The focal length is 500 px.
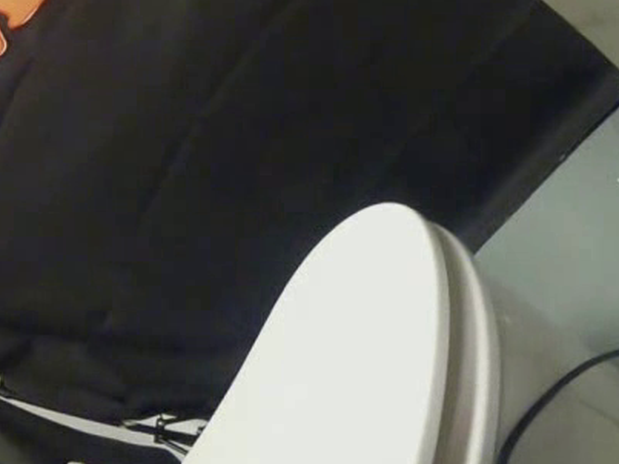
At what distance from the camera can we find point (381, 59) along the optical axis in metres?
0.769

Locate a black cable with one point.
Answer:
[547, 397]

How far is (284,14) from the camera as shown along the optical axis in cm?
72.2

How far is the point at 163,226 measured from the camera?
945mm

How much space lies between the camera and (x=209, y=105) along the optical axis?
2.655 ft

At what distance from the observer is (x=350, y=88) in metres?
0.801

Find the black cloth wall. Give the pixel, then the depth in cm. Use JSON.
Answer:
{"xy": [168, 171], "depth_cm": 87.8}

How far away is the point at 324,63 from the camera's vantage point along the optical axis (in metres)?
0.774

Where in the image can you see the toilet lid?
(337,430)
